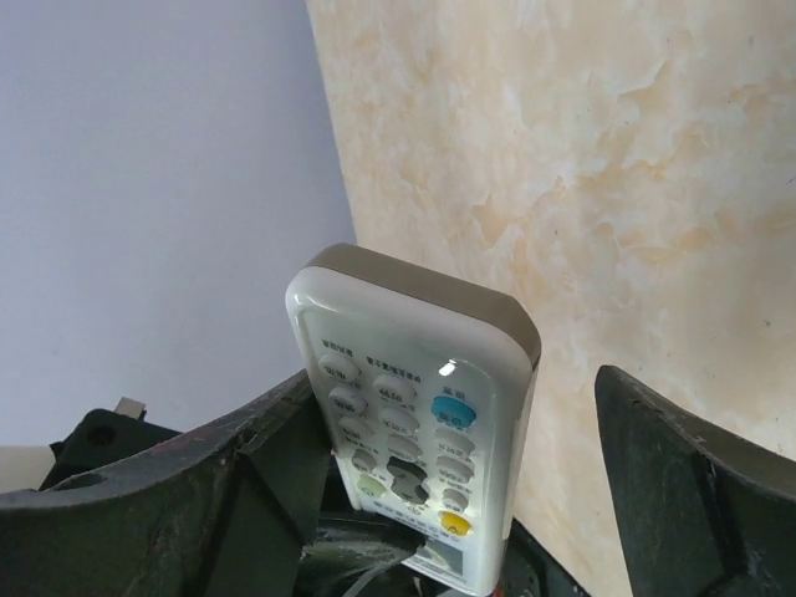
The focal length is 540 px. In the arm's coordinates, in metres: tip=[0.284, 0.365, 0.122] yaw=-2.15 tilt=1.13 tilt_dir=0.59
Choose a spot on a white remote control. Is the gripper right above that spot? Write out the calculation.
White remote control: pixel (417, 342)
Spot straight below the gripper: (726, 295)
Error right in the picture ≈ 0.033 m, after correcting for the viewing angle (in raw pixels, the point is left of the landing spot)
Error up in the picture ≈ 0.037 m, after correcting for the viewing angle (in raw pixels, the point is below the landing spot)
Picture right, in the arm's axes = (cos(yaw), sin(yaw)) = (cos(-2.15), sin(-2.15)) = (-0.547, -0.837)
Picture up, in the arm's axes = (-sin(yaw), cos(yaw)) = (0.837, -0.547)
Move = error right · picture right + error up · picture up = 0.033 · (-0.547, -0.837) + 0.037 · (0.837, -0.547) = (0.013, -0.048) m
New position = tip + move = (0.284, 0.365) + (0.013, -0.048) = (0.297, 0.317) m
Distance to move = √(0.013² + (-0.048)²) = 0.050 m
Lined up (within 0.02 m)? 0.050 ≥ 0.02, so no
